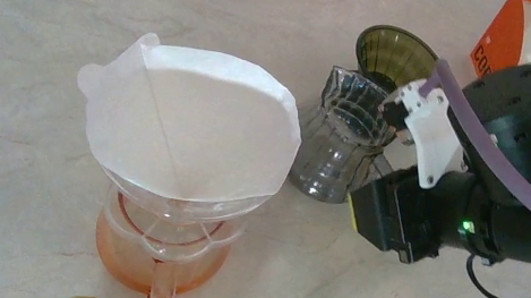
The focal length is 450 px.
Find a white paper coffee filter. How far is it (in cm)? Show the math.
Pixel: (194, 125)
Opposite edges: (86, 95), (295, 153)
Span in pixels = sqrt((295 - 86)^2 + (153 - 95)^2) = 217 px
Real span: about 10.7 cm
Depth = focal length * real span / span in pixels = 450 * 10.7 / 217 = 22.2 cm
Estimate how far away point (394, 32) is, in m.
0.487
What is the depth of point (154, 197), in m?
0.222
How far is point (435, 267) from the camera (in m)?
0.453
